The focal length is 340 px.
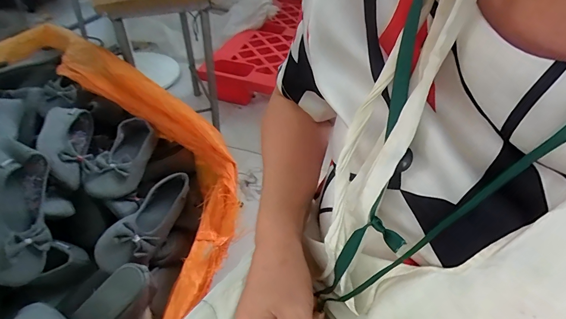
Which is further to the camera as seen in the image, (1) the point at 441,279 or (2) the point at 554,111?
(1) the point at 441,279

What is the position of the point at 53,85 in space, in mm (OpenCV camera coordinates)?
(-600, -193, 887)

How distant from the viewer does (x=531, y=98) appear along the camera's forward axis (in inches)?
5.83

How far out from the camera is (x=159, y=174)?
836 millimetres

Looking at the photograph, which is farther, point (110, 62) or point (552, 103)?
point (110, 62)

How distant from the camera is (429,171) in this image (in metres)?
0.198

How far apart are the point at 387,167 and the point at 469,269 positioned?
7.2 cm

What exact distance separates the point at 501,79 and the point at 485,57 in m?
0.013

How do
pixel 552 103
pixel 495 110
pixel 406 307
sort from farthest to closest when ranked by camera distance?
pixel 406 307 > pixel 495 110 > pixel 552 103

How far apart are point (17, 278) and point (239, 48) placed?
3.894ft

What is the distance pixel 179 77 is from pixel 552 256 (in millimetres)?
1576

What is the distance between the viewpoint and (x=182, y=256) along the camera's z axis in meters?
0.710

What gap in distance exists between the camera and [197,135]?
78.9 cm

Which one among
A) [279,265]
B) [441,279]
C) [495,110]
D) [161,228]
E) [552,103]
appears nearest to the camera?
[552,103]

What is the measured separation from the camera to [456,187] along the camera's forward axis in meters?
0.187

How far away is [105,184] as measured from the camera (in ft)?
2.240

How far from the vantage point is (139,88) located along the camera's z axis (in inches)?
33.15

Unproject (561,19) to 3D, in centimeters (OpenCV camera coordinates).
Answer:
(12.0, -6.0, 14.6)

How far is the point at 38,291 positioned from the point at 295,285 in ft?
1.961

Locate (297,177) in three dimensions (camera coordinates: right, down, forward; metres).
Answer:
(0.015, 0.019, 0.353)

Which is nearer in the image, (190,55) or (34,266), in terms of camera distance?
(34,266)

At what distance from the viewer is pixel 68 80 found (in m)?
0.892

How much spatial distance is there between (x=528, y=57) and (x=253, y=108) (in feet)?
4.323
